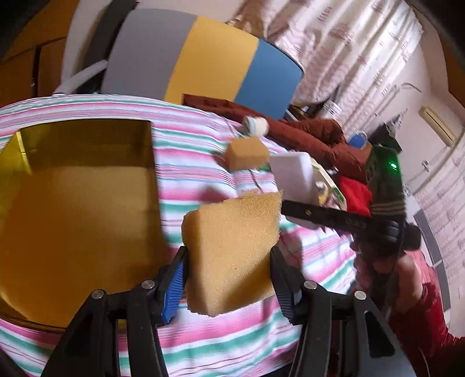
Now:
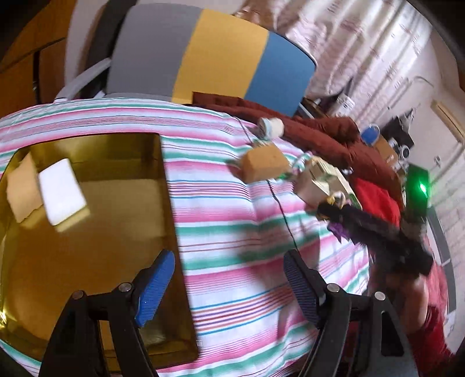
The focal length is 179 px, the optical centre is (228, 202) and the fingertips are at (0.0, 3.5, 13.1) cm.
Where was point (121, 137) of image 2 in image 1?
[114, 126]
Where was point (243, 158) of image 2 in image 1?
[227, 150]
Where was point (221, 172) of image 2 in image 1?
[205, 160]
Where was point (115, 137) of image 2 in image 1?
[109, 125]
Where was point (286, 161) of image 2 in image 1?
[268, 152]
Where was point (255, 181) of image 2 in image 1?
[238, 170]
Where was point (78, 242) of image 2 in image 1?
[66, 219]
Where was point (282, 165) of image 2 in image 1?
[264, 154]
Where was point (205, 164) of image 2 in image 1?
[191, 153]
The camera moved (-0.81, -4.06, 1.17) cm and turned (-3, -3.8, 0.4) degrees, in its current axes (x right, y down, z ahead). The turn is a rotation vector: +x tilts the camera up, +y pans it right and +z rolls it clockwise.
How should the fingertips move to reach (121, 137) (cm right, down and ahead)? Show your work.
Same point in image 1: (114, 126)
Lens distortion: too large to triangulate
Estimated depth ~ 21.0 cm
Right of the camera ~ -15.3 cm
Down from the camera ~ -9.2 cm
From the fingertips = (right, down, depth) - fingertips = (-15.3, -9.2, 21.0) - (0.0, 3.5, 13.1) = (-15.3, -12.7, 7.9) cm
Between the fingers? no
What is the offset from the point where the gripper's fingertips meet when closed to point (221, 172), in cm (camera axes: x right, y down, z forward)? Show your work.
Same point in image 1: (205, 160)
Lens distortion: small
Without the rotation = (205, 160) rotated by (3, 3.8, -0.4) degrees = (216, 150)
Disparity in y = 150 - 172 = -22 px
Pixels from centre = 150 - 202 = -52 px
Depth = (focal length * move down - pixels from centre * move ahead) / disparity = (179 * (-4.06) - (-52) * 1.17) / (-22) = (-726.74 - (-60.84)) / (-22) = -665.9 / (-22) = 30.3 cm
Right of the camera = (x - centre x) * depth / focal length = (221 - 228) * 30.3 / 179 = -1.2 cm
Down from the camera = (y - centre y) * depth / focal length = (172 - 202) * 30.3 / 179 = -5.1 cm
From the fingertips = (right, down, depth) - fingertips = (-1.2, -5.1, 30.3) - (0.0, 3.5, 13.1) = (-1.2, -8.6, 17.2) cm
Between the fingers? no
